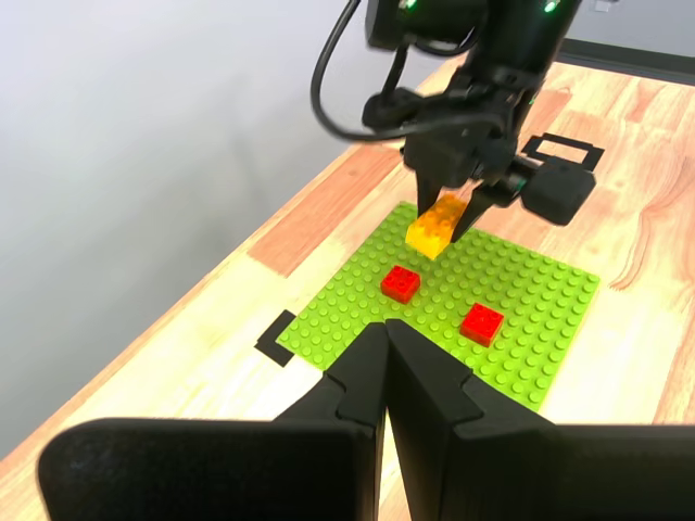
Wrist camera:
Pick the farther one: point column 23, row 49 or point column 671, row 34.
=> Between point column 671, row 34 and point column 23, row 49, the one that lies farther from the camera is point column 671, row 34.
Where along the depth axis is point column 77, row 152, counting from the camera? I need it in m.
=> The scene depth at point column 77, row 152 is 0.856 m.
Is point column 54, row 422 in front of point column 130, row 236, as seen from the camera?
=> yes
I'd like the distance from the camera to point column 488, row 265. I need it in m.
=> Seen from the camera, point column 488, row 265 lies at a depth of 0.494 m.
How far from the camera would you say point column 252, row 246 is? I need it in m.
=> Point column 252, row 246 appears at a camera distance of 0.567 m.
